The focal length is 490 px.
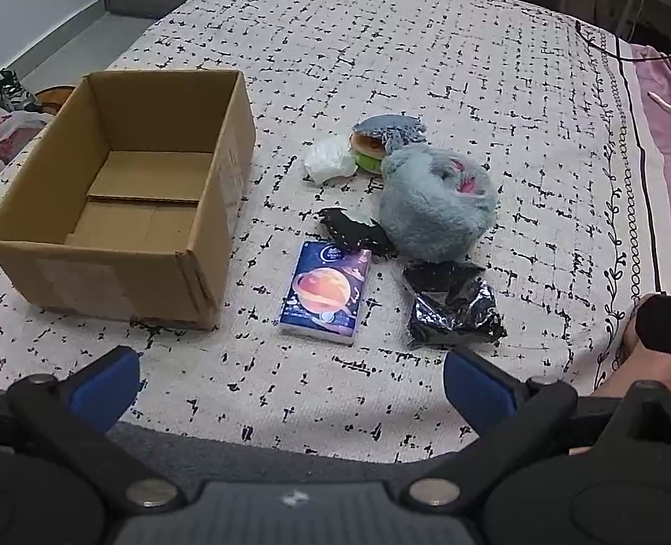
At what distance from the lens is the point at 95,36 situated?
1406 mm

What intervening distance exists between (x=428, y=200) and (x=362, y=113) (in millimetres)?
198

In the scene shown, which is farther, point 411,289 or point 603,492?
point 411,289

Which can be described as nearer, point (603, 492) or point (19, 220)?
point (603, 492)

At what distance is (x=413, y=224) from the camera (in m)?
0.34

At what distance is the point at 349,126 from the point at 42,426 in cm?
44.0

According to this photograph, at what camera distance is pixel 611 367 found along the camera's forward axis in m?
0.34

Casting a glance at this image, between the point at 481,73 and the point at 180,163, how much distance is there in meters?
0.38

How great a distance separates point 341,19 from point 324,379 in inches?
20.33

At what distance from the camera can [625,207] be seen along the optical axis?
438mm

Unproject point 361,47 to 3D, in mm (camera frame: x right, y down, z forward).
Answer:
(37, -280, 560)

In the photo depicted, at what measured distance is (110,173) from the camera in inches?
16.33

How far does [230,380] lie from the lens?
12.28 inches

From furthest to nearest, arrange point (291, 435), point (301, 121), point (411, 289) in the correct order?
point (301, 121), point (411, 289), point (291, 435)

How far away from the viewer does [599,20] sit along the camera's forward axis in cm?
92.8

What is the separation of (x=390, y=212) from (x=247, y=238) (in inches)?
4.77

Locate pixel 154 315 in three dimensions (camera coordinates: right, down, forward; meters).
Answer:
(-0.122, 0.030, 0.311)

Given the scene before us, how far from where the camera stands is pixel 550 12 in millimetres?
667

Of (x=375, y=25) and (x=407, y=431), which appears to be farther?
(x=375, y=25)

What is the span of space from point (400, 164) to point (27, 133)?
1073mm

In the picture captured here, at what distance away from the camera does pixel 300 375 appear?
31.4 cm

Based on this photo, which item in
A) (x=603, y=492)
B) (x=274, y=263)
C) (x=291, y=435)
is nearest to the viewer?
(x=603, y=492)

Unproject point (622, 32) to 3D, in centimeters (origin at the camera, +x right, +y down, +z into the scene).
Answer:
(71.9, -56.2, 92.3)
